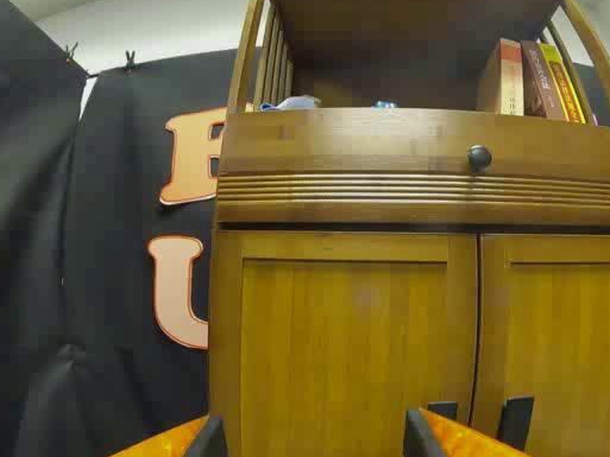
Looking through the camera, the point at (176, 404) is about 0.898m away.
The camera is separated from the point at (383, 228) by 0.387m.
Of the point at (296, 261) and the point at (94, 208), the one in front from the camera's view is the point at (296, 261).
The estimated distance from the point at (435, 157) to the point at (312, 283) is 0.206m.
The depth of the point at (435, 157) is 0.395m.
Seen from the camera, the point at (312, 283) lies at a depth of 0.383m.
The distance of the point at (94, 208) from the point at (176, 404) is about 0.665m.
